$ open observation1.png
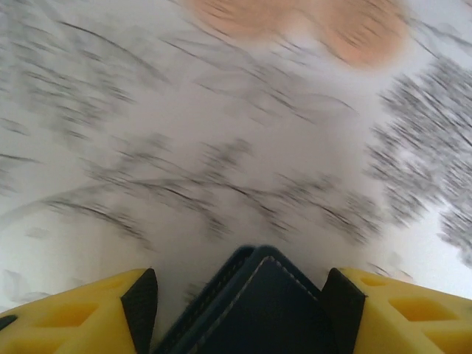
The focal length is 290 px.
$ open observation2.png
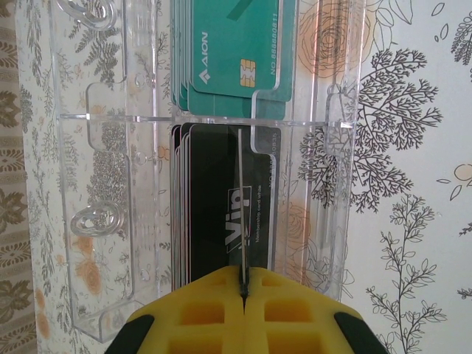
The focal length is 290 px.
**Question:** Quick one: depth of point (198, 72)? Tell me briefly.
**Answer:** Somewhere near 4.2 in.

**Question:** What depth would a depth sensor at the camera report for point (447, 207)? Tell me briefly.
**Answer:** Maybe 5.1 in.

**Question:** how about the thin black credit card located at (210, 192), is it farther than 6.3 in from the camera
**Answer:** no

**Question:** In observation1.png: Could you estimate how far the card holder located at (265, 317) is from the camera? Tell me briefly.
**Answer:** Roughly 3.3 in from the viewpoint.

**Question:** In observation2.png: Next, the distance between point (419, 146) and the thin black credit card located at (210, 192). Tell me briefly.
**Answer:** It comes to 3.9 in.

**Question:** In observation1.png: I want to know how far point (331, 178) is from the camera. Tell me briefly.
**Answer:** The depth is 3.8 in.

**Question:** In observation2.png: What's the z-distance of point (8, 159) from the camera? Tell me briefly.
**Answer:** I'd estimate 15.7 in.

